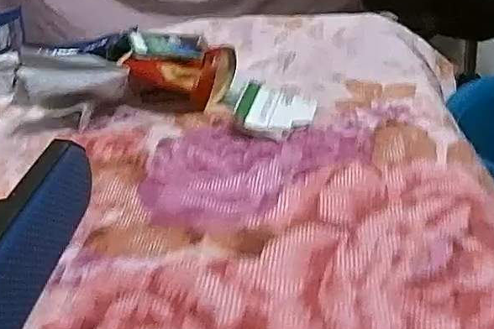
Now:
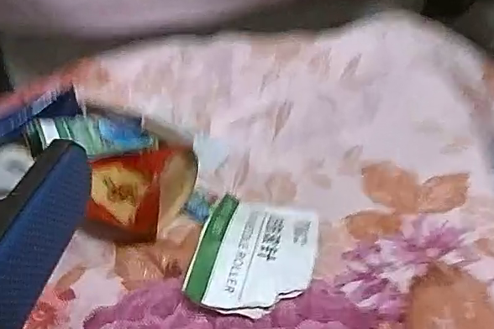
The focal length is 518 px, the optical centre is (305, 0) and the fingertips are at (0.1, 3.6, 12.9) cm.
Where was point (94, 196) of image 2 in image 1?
[165, 76]
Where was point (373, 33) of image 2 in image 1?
[356, 17]
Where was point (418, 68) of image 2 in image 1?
[386, 34]
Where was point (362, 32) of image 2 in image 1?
[348, 16]
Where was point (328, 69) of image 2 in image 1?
[322, 34]
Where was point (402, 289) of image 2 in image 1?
[371, 129]
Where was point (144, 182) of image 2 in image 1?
[200, 70]
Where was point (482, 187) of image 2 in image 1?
[425, 91]
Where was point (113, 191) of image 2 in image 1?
[178, 76]
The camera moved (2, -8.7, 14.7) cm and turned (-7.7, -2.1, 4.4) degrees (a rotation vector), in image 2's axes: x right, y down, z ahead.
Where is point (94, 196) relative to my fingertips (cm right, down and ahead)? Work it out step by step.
Same point in image 1: (165, 76)
Lens distortion: too large to triangulate
Depth ≈ 23.4 cm
Right of the camera ≈ -10.7 cm
Down from the camera ≈ 10.0 cm
Offset = (right, down, depth) − fingertips = (-10.7, 10.0, 23.4) − (0.1, 3.6, 12.9) = (-10.8, 6.4, 10.5) cm
If I closed now, would that point be between the fingertips? no
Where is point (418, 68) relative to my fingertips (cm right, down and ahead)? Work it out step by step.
Same point in image 1: (386, 34)
Lens distortion: small
Corrected for the turn = (386, 34) rotated by (7.7, 2.1, -4.4) degrees = (405, -43)
Disparity in y = -43 − 68 = -111 px
Pixels from centre = -43 − 0 = -43 px
Depth = (focal length × move down − pixels from centre × move ahead) ÷ disparity = (518 × (-8.7) − (-43) × 14.7) ÷ (-111) = (-4506.6 − (-632.1)) ÷ (-111) = -3874.5 ÷ (-111) = 34.9 cm
Right of the camera ≈ 7.9 cm
Down from the camera ≈ 4.7 cm
Offset = (right, down, depth) − fingertips = (7.9, 4.7, 34.9) − (0.1, 3.6, 12.9) = (7.8, 1.1, 22.0) cm
If I closed now, would that point be between the fingertips? no
